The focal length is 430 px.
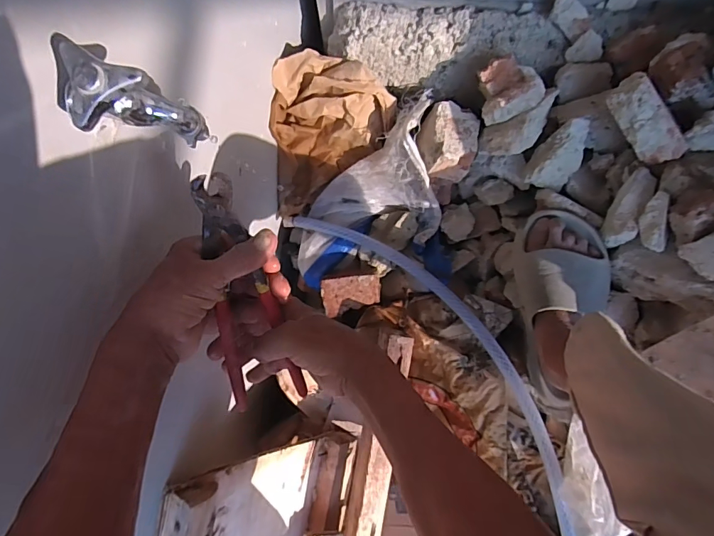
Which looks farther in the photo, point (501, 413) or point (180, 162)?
point (501, 413)

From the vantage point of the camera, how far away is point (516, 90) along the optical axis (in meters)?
0.56

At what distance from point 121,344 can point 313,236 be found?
0.47m

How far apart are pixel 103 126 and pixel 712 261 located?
59.7 centimetres

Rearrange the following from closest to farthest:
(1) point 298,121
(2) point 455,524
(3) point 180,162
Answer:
1. (2) point 455,524
2. (3) point 180,162
3. (1) point 298,121

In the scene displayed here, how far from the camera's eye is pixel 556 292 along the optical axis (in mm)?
543

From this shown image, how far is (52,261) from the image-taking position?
0.30 meters

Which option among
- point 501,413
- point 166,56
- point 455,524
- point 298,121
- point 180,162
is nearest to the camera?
point 455,524

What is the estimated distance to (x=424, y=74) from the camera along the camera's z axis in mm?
652

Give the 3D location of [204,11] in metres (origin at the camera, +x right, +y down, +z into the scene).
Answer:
(-0.153, -0.257, 0.434)

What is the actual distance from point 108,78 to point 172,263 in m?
0.14

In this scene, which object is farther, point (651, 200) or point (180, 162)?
point (651, 200)

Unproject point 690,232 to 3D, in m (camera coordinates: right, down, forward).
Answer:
(0.376, -0.040, 0.487)

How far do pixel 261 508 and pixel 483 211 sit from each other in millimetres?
561

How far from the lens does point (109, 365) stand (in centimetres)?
27.7

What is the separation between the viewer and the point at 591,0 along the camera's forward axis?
1.955 feet

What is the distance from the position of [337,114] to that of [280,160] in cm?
12.4

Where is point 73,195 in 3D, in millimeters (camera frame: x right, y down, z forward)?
(-201, -52, 307)

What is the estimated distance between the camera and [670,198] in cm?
52.4

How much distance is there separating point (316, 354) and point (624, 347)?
0.27 m

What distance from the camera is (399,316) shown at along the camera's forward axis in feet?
2.20

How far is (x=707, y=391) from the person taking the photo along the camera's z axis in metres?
0.45
